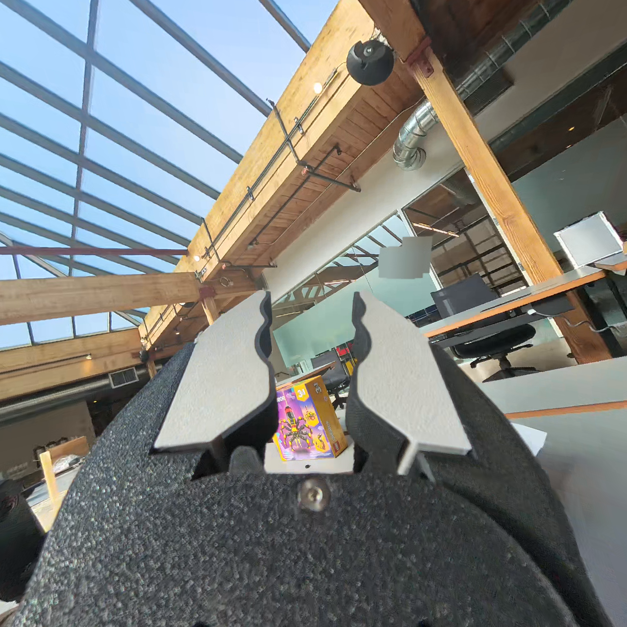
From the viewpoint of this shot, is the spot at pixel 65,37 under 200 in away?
yes
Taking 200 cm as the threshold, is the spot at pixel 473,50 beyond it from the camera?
yes
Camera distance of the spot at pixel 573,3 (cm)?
247.5 cm
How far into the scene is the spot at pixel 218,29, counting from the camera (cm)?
286.1 cm
